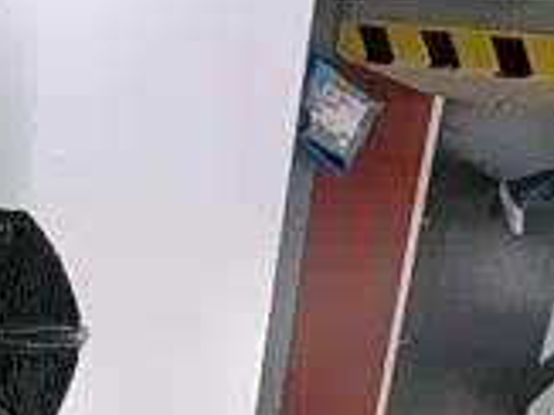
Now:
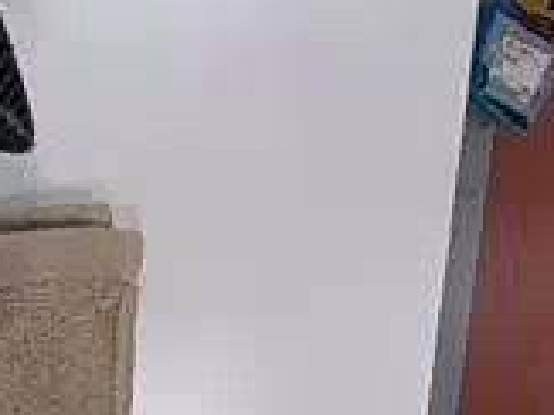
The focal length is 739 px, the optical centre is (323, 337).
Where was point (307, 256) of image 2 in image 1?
[142, 336]
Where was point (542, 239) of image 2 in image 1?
[357, 272]
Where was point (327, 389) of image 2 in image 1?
out of view
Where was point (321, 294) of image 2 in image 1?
[154, 368]
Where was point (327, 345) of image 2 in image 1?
[159, 412]
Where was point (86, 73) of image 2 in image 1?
out of view
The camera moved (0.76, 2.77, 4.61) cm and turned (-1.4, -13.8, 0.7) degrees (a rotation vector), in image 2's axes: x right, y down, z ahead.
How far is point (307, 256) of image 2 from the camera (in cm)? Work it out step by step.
Match in image 1: (142, 336)
Lens distortion: small
Corrected for the turn = (142, 336) rotated by (1.4, 13.8, -0.7) degrees = (323, 319)
Shift in y = 319 - 256 = 63 px
Pixels from centre = 319 - 337 = -18 px
Depth = (focal length × move down - pixels from centre × move ahead) / shift = (739 × 2.77 - (-18) × 4.61) / 63 = (2047.03 - (-82.98)) / 63 = 2130.01 / 63 = 33.8 cm
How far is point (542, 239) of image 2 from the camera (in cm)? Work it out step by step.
Match in image 1: (357, 272)
Lens distortion: small
Corrected for the turn = (357, 272) rotated by (1.4, 13.8, -0.7) degrees = (540, 249)
Shift in y = 249 - 239 = 10 px
Pixels from centre = 249 - 337 = -88 px
Depth = (focal length × move down - pixels from centre × move ahead) / shift = (739 × 2.77 - (-88) × 4.61) / 10 = (2047.03 - (-405.68)) / 10 = 2452.71 / 10 = 245.3 cm
